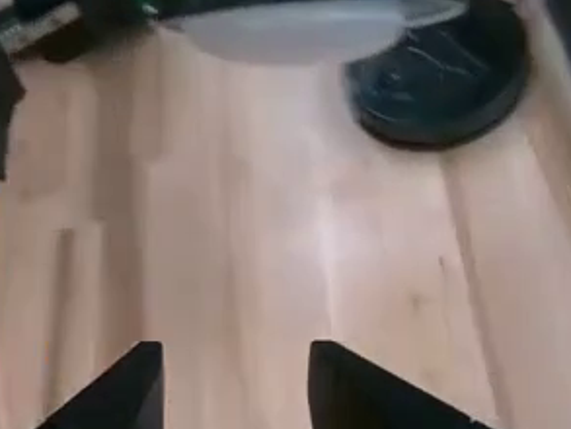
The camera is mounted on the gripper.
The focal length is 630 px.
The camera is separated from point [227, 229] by 19 inches.
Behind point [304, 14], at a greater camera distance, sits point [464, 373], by 6 inches.
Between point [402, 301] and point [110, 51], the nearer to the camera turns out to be point [402, 301].
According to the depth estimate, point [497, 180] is 18 inches from the camera.
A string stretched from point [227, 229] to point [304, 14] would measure 11 inches.
